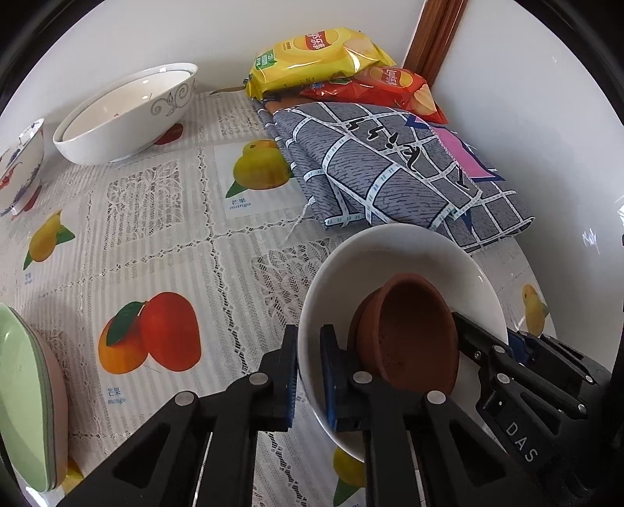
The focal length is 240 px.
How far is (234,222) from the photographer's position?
17.3cm

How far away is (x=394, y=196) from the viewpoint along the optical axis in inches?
4.99

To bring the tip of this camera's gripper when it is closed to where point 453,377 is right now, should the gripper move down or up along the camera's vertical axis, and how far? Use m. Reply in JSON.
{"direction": "down", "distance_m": 0.023}

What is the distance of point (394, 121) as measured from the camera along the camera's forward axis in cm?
20.0

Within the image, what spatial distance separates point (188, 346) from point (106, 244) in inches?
4.60

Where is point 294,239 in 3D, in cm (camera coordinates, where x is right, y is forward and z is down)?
(-1.0, 17.4, -2.3)

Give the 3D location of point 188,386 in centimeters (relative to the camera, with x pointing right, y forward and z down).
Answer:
(-7.2, 11.9, 6.9)

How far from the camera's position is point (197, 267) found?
0.15 meters

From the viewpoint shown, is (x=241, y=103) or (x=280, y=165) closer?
(x=280, y=165)

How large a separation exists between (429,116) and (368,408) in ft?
1.11

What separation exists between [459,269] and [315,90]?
285mm

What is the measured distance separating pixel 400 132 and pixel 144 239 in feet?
0.83

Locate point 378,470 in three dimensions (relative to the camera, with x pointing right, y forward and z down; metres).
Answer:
(0.016, 0.040, 0.046)

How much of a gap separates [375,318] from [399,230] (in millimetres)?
50

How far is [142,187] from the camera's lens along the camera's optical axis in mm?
172

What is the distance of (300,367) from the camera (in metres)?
0.09

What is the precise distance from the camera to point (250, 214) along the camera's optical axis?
0.583 ft

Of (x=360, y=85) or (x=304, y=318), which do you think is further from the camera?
(x=360, y=85)

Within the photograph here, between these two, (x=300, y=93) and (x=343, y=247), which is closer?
(x=343, y=247)

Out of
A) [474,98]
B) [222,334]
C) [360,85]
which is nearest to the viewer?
[222,334]

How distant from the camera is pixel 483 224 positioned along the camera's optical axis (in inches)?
7.64

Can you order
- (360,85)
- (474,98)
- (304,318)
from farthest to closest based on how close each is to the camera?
(474,98)
(360,85)
(304,318)

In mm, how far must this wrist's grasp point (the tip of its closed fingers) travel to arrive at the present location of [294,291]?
35

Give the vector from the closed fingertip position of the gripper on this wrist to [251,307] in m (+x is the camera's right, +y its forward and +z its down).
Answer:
(-0.035, 0.016, -0.012)

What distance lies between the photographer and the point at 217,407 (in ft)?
0.21

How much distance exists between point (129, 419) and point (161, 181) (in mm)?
196

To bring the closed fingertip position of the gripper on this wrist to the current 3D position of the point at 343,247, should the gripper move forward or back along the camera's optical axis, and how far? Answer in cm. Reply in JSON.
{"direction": "back", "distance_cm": 2.5}
